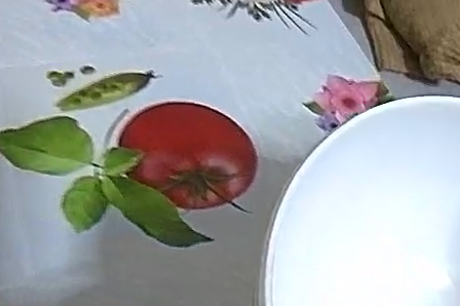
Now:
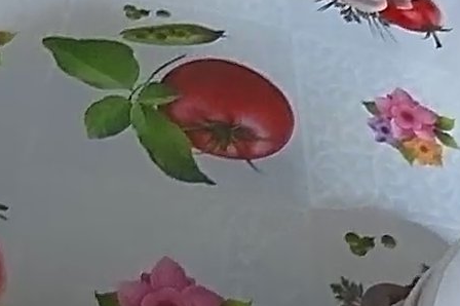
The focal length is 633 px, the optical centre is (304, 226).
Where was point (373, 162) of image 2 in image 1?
out of view
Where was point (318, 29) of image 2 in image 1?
out of view
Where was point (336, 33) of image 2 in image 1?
out of view
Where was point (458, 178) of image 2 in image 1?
out of view
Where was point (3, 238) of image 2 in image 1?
out of view
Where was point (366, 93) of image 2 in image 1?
out of view
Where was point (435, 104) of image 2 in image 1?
out of view
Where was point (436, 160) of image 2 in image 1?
out of view
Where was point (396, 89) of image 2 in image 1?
out of view
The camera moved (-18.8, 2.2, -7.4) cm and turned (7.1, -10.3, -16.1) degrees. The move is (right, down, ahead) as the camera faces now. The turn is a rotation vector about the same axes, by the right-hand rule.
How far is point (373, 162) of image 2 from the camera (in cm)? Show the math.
Match in image 1: out of view, so can't triangulate
Depth by eye ≈ 31.5 cm
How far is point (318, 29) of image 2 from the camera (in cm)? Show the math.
Match in image 1: out of view, so can't triangulate
Depth by eye ≈ 36.5 cm
